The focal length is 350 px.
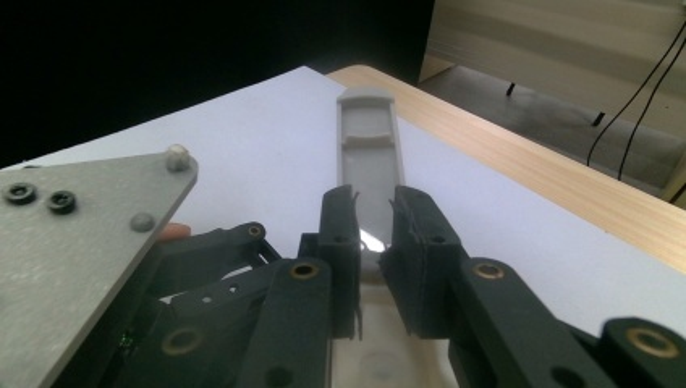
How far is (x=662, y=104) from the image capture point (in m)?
1.079

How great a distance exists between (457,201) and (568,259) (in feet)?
0.288

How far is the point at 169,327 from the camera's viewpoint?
0.190 ft

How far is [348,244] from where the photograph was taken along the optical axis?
0.078m

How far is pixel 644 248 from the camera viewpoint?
0.911 ft

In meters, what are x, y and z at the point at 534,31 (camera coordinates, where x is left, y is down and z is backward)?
(-0.667, -0.563, -1.211)

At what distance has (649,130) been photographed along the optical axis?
59.61 inches

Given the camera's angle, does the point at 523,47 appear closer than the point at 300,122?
No

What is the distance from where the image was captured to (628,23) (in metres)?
1.034

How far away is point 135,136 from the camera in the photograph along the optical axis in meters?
0.373

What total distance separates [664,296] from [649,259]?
0.098ft

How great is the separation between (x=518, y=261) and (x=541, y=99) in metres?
1.865

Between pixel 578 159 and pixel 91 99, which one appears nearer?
pixel 91 99

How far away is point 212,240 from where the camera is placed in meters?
0.135

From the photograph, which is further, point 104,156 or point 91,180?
point 104,156

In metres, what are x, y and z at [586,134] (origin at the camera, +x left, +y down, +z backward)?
(-1.085, -0.261, -1.552)

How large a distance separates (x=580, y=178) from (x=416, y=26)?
3.657 ft
